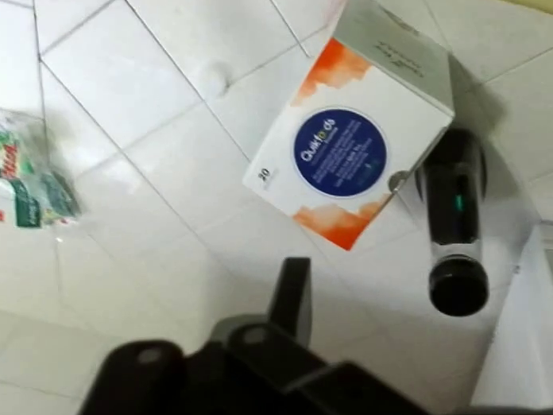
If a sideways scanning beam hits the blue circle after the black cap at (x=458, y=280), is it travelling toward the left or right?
left

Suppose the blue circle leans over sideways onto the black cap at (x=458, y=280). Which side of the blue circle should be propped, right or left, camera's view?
right

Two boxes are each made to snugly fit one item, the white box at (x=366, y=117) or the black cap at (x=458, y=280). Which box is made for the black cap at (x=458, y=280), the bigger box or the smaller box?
the smaller box

